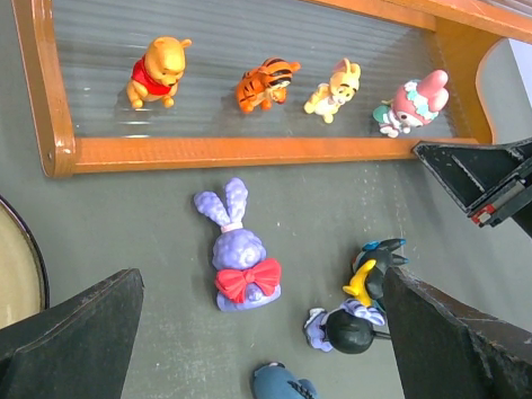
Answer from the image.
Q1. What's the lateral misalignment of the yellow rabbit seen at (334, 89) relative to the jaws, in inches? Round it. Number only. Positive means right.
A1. 2

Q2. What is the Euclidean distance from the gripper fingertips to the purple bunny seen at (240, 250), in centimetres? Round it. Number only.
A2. 14

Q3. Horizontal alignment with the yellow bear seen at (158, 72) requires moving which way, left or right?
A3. left

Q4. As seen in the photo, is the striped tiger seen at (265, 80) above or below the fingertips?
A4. above

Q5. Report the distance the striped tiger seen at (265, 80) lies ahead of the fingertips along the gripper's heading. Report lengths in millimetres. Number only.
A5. 195

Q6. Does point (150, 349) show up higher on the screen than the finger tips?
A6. no

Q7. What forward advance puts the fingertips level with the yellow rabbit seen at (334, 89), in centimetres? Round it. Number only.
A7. 23

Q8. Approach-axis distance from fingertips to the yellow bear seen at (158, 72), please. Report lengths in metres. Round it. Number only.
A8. 0.16

